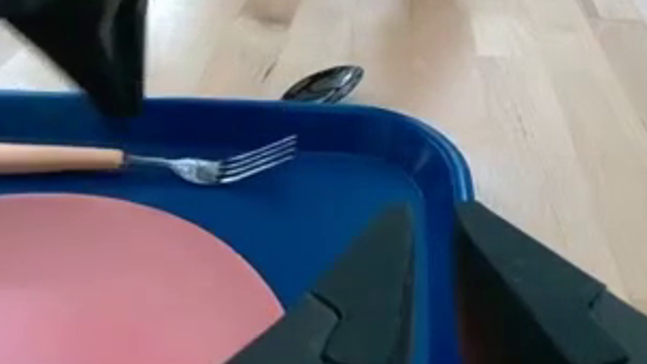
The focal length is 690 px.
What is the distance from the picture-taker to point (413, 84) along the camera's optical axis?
445mm

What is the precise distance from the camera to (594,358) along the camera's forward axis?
0.06 m

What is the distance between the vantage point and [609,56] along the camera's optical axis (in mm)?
487

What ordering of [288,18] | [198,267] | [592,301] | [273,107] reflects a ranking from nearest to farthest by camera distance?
[592,301]
[198,267]
[273,107]
[288,18]

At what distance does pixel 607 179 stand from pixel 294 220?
16.9 cm

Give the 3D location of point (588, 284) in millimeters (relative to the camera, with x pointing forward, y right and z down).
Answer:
(77, 30, 11)

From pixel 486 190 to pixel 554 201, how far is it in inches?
1.34

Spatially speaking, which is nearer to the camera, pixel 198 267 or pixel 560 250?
pixel 198 267

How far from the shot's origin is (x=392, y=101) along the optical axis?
42.5cm

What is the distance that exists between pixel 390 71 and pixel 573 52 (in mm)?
145

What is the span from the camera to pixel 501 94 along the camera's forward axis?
43.7 cm

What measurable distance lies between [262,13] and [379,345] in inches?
19.82

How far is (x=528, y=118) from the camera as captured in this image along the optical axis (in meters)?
0.41

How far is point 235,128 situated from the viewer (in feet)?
1.22

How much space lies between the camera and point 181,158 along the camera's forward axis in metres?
0.37

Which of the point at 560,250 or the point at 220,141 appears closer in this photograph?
the point at 560,250

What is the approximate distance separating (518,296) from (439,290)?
0.685ft

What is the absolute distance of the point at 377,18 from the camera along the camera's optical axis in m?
0.54

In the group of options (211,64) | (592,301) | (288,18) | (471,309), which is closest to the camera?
(592,301)

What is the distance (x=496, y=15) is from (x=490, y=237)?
0.49 m

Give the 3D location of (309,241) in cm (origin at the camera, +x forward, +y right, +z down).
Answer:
(31.0, -0.5, 2.6)

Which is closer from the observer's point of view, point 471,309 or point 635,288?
point 471,309

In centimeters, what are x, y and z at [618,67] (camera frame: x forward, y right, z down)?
(47.3, 21.0, -8.2)
